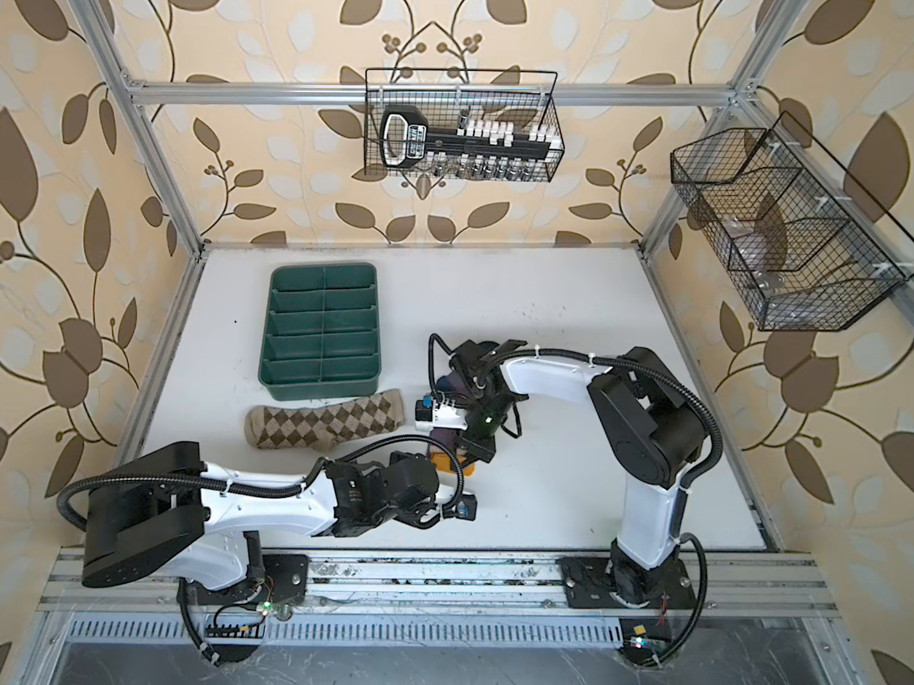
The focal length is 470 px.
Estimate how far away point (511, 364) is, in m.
0.68
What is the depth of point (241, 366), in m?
1.01
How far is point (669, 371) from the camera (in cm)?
54.0
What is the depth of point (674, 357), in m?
1.03
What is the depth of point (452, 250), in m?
1.23
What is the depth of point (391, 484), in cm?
61.5
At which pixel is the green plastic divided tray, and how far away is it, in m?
(320, 338), 0.970 m
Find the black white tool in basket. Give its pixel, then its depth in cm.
(407, 140), 85.1 cm
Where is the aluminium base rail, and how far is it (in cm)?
(283, 599), 73.2 cm
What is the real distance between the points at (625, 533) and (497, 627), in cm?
25.1
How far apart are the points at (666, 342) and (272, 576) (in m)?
0.91
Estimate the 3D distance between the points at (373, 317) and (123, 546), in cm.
63.9
